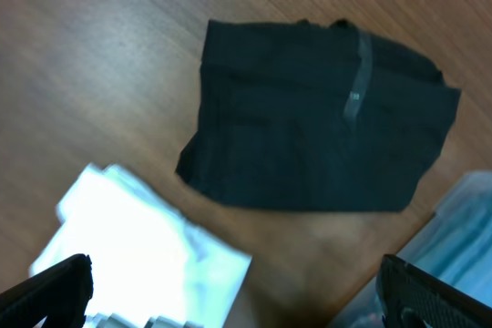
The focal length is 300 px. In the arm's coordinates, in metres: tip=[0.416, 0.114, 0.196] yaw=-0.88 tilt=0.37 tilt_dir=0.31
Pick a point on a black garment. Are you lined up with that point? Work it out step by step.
Black garment: pixel (293, 150)
Where the gripper would land: (209, 185)
Gap right in the picture ≈ 0.076 m
Gap up in the picture ≈ 0.028 m
Picture right, in the arm's axes = (cos(yaw), sin(yaw)) = (cos(-0.88), sin(-0.88)) = (0.637, -0.771)
Picture up, in the arm's axes = (-sin(yaw), cos(yaw)) = (0.771, 0.637)
Move = gap right · picture right + gap up · picture up = 0.076 · (0.637, -0.771) + 0.028 · (0.771, 0.637) = (0.070, -0.041) m
Target = tip + move = (0.416, 0.114) + (0.070, -0.041) = (0.486, 0.073) m
Distance to move = √(0.070² + (-0.041)²) = 0.081 m
Lined up (within 0.02 m)? 0.081 ≥ 0.02, so no
